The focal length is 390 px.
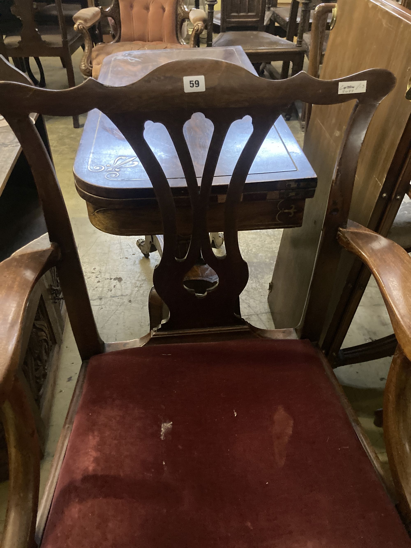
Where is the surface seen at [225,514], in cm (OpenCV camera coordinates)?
(3, 37, 60)

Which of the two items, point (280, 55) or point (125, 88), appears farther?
point (280, 55)

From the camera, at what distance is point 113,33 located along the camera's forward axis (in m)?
2.79

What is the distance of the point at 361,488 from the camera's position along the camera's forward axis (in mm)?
625

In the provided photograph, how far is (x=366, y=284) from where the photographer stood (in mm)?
1037

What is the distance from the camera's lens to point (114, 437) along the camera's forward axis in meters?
0.68

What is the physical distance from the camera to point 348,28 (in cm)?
99

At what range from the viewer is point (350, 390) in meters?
1.38

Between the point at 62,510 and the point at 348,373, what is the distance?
44.0 inches

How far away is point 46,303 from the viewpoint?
1.26m

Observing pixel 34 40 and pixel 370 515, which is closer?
pixel 370 515

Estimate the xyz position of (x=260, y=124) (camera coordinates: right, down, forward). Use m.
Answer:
(0.09, -0.24, 0.63)

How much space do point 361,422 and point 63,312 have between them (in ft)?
3.81

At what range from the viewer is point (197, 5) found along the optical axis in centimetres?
419

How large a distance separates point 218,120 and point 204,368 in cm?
47

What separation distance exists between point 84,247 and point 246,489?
5.12 feet

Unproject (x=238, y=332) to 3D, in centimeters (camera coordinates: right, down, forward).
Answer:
(8, 14, 90)

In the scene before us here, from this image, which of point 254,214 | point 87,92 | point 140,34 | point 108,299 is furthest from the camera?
point 140,34

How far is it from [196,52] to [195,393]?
1.32 m

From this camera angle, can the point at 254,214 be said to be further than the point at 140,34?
No

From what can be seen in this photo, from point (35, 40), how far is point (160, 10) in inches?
37.5

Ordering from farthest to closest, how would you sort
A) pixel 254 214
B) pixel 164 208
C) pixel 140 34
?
1. pixel 140 34
2. pixel 254 214
3. pixel 164 208

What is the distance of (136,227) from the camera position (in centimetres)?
92
